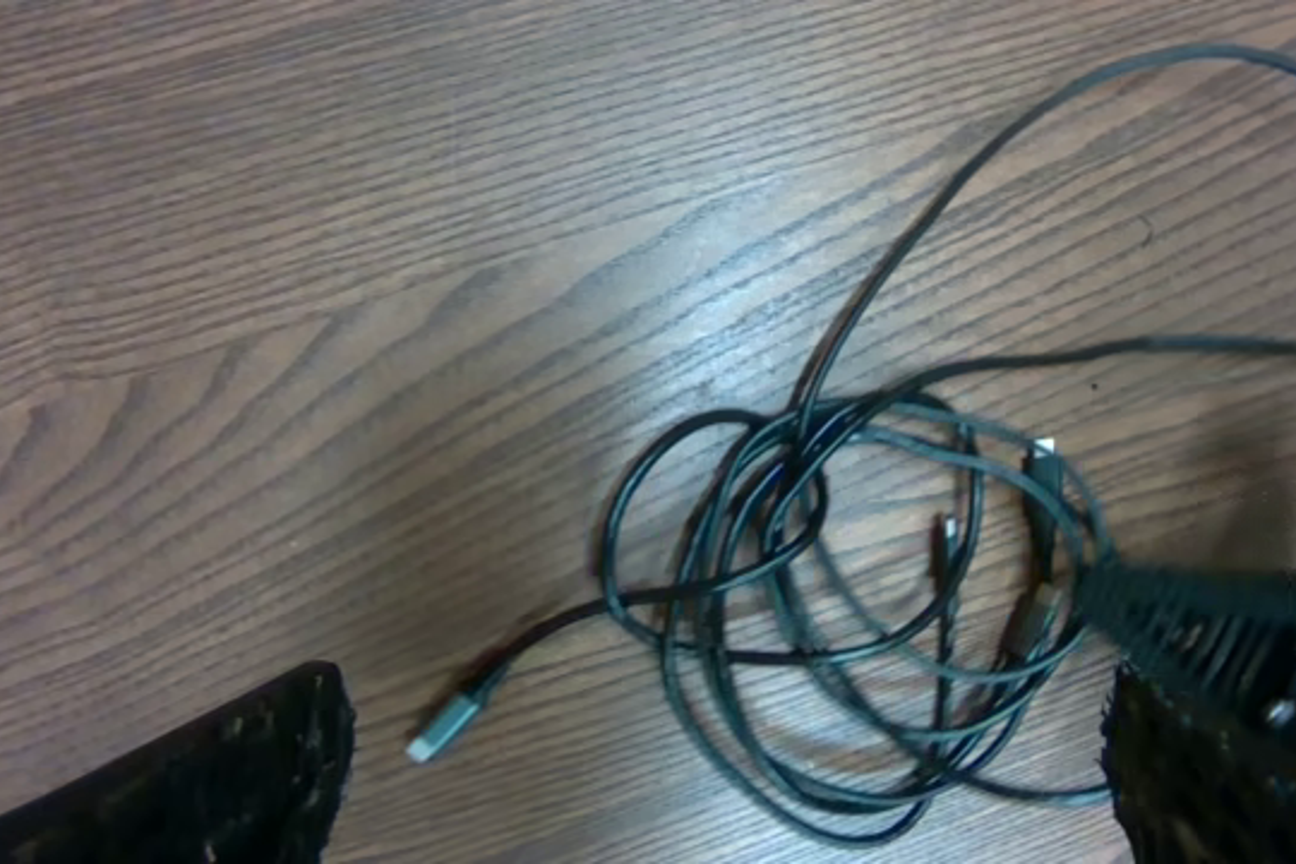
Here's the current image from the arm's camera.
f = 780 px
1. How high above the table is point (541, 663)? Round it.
0 centimetres
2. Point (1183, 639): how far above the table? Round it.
6 centimetres
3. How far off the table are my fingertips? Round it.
18 centimetres
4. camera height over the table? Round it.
27 centimetres
